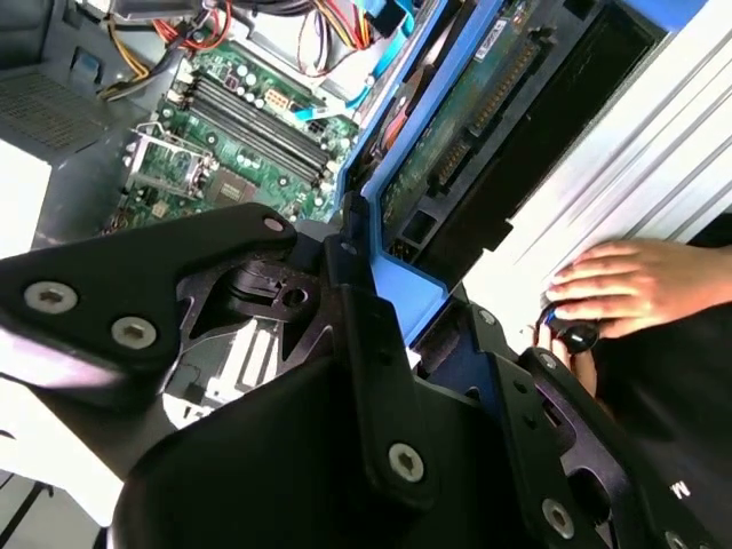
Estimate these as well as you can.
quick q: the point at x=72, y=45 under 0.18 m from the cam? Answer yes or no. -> No.
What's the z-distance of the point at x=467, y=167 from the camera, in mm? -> 128 mm from the camera.
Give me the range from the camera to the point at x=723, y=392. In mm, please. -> The depth is 566 mm.
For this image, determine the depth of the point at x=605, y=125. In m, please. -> Roughly 0.413 m.
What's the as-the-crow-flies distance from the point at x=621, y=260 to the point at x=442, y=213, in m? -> 0.399 m
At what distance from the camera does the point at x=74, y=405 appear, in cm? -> About 6.4 cm.
